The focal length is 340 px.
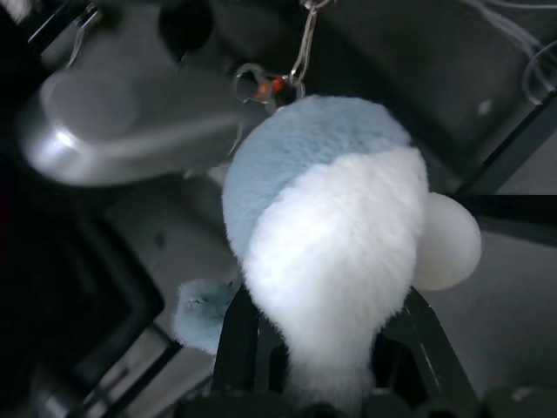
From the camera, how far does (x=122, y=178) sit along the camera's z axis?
270mm

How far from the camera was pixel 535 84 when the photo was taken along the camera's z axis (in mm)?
706

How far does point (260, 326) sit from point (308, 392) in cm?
1.4

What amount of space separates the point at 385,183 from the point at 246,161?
28 millimetres

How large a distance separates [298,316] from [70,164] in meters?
0.240

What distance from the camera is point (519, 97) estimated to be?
729 millimetres

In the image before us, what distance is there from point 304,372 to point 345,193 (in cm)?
3.3

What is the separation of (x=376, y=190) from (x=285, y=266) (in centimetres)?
2.1

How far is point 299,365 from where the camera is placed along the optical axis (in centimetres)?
6.2

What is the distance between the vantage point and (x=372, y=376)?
0.062 metres

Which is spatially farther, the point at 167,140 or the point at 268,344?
the point at 167,140

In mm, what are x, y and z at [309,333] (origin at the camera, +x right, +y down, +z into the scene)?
(6, 22, 61)

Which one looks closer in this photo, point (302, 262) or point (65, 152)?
point (302, 262)

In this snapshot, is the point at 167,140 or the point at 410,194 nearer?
the point at 410,194

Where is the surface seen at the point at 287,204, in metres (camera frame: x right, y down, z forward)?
(0.002, -0.001, 0.062)

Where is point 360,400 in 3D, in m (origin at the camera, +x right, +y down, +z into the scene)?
(0.015, 0.034, 0.060)

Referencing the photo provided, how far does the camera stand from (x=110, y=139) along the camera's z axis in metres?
0.244

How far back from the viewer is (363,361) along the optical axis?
2.41 inches

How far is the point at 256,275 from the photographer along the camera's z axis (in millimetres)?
62

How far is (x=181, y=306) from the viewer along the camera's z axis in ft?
0.278
